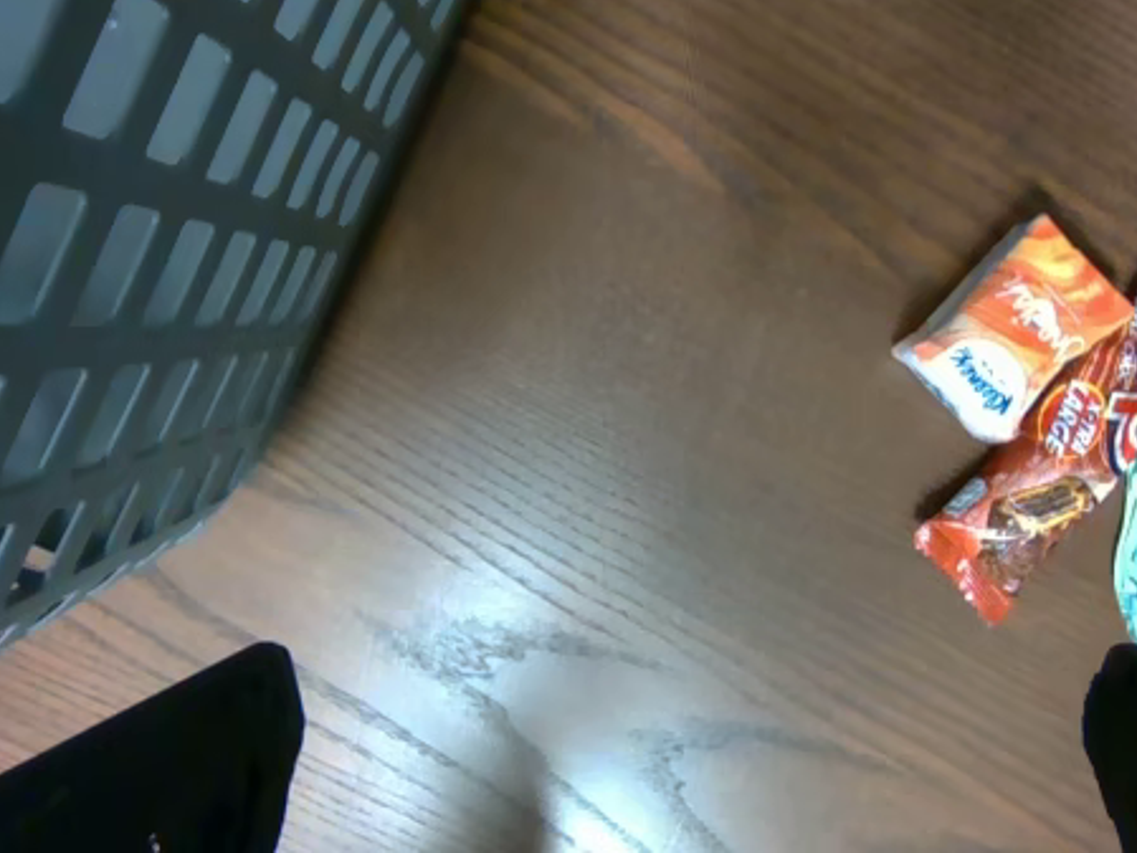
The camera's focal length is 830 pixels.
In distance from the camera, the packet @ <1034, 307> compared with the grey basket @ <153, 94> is farther.
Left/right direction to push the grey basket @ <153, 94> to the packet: right.
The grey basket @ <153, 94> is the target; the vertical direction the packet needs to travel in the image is up.
